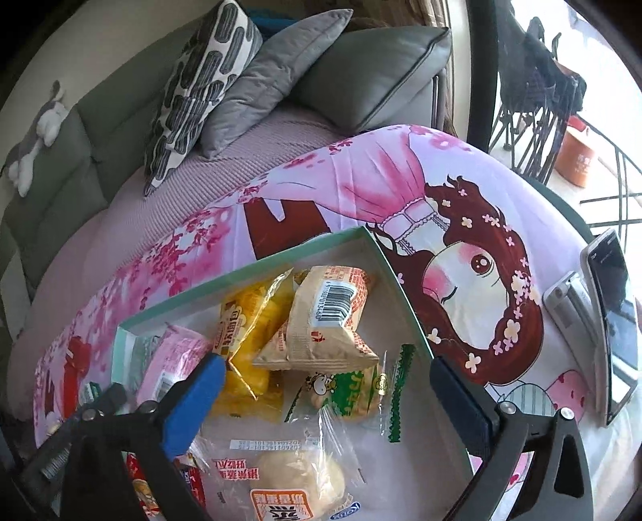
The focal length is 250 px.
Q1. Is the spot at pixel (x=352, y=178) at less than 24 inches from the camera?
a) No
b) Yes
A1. b)

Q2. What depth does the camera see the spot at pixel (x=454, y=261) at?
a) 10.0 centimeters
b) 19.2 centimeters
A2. b)

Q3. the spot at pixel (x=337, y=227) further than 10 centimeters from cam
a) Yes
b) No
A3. a)

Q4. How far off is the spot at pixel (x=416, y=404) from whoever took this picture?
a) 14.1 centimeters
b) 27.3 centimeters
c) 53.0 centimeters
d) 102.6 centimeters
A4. a)

